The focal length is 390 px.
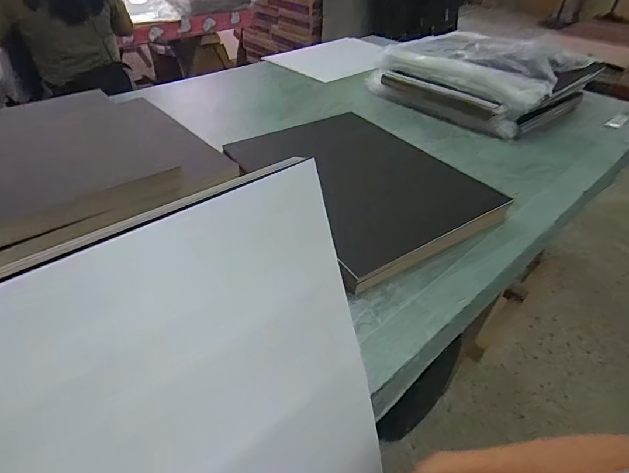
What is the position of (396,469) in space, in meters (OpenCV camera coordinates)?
(0.250, 0.715, 1.201)

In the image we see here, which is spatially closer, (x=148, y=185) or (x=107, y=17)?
(x=148, y=185)

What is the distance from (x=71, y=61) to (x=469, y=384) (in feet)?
6.348

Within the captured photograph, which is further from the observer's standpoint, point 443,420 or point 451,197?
point 443,420

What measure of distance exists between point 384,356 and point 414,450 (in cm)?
90.7

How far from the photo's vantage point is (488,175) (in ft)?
3.206

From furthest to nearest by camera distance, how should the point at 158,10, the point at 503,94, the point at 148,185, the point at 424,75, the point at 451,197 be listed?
the point at 158,10, the point at 424,75, the point at 503,94, the point at 451,197, the point at 148,185

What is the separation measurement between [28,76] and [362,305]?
1654 mm

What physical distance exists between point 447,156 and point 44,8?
146.7 centimetres

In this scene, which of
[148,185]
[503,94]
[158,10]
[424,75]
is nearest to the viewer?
[148,185]

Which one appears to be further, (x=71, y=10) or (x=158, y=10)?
(x=158, y=10)

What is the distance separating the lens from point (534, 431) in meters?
1.376

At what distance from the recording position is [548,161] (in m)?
1.036

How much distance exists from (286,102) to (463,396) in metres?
1.261

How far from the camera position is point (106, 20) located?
149.3cm

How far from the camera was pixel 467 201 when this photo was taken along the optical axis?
0.892 meters

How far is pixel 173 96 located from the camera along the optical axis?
167.3 centimetres

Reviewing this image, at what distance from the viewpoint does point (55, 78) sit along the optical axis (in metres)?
1.518

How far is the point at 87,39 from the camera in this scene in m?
1.481

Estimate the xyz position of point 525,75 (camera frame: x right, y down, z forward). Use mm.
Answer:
(548, -417, 1017)

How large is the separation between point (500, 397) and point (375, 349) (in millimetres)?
1128

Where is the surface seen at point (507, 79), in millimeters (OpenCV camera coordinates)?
(515, -417, 1042)

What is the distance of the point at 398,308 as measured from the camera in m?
0.607
